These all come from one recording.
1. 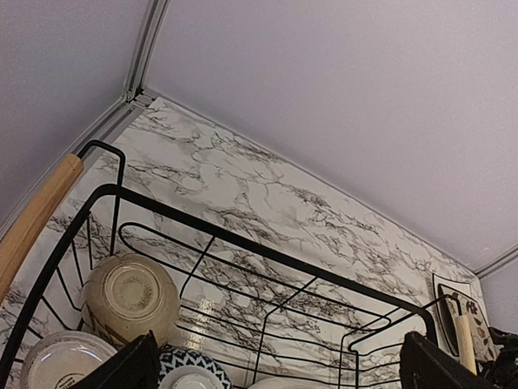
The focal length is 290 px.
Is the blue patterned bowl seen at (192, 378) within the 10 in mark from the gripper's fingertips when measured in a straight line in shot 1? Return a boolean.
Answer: true
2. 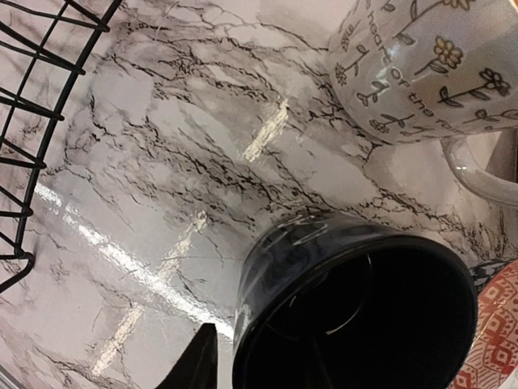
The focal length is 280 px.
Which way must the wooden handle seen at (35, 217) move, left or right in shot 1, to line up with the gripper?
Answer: right
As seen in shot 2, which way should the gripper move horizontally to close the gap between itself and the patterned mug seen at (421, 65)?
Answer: right
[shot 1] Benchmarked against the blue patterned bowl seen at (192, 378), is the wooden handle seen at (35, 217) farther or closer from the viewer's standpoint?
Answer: closer
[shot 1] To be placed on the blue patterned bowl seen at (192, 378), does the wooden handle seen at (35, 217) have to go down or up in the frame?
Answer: down
